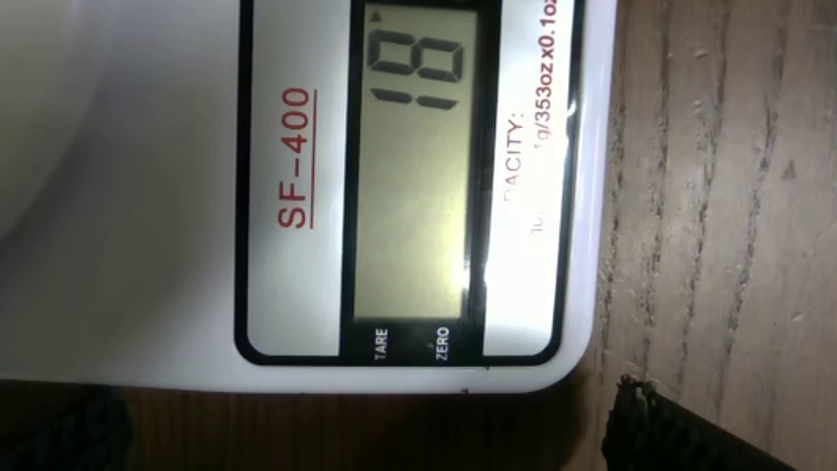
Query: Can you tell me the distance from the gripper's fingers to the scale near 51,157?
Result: 6.9 cm
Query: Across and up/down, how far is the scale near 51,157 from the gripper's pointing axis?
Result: left 4.8 cm / up 4.9 cm
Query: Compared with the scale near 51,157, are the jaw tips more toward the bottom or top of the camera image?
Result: bottom
